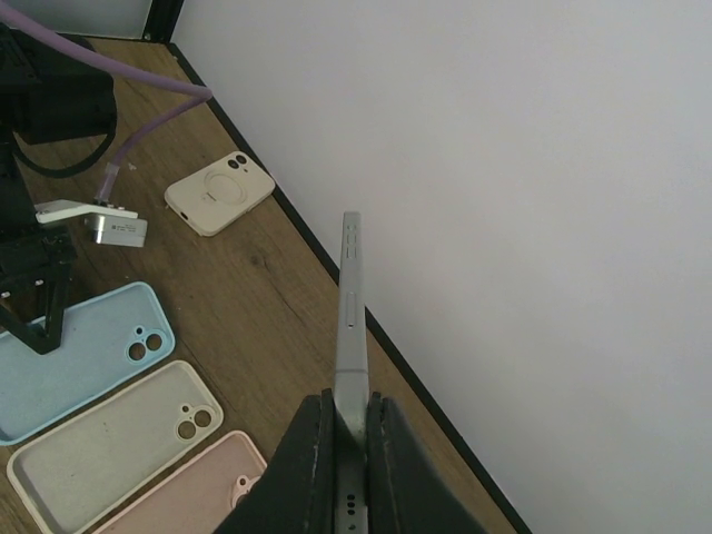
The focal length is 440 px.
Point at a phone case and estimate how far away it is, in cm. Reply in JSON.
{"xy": [78, 472], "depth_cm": 32.8}
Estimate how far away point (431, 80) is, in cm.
47.1
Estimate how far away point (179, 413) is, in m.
0.392
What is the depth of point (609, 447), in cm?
48.9
